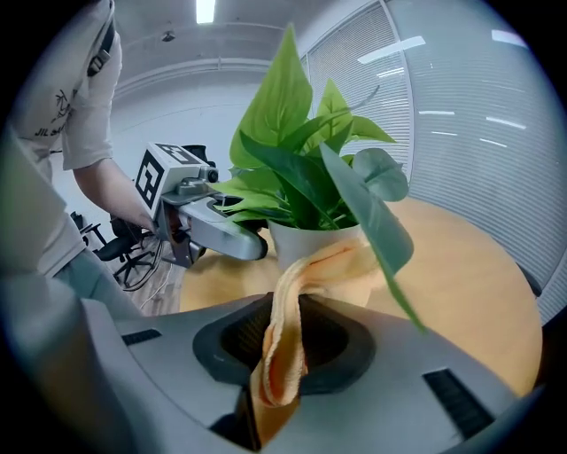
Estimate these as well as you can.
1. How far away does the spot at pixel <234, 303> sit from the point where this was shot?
The spot at pixel <234, 303> appears at a camera distance of 6.6 centimeters.
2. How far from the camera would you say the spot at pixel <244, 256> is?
The camera is separated from the spot at pixel <244, 256> by 12.1 centimeters.
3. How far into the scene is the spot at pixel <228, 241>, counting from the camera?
The camera is separated from the spot at pixel <228, 241> by 12.1 centimeters.
